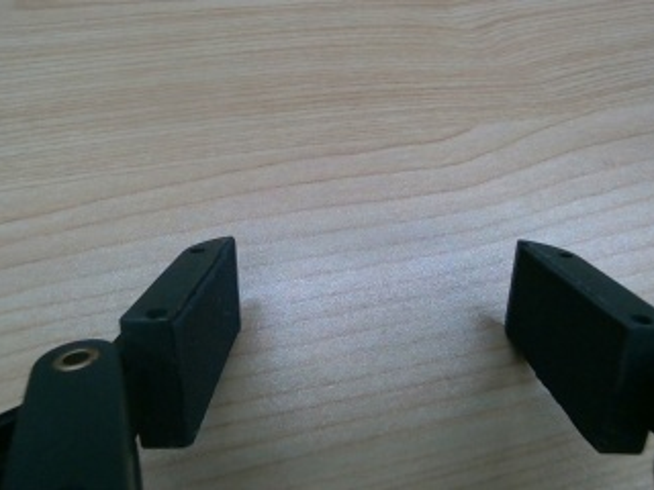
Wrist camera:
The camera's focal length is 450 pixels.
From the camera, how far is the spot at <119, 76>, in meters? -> 0.15
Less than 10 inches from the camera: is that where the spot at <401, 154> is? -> Yes
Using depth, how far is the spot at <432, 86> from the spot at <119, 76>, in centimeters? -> 11
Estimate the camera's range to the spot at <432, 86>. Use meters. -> 0.15
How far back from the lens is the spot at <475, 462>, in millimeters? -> 95
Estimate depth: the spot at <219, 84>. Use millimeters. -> 150
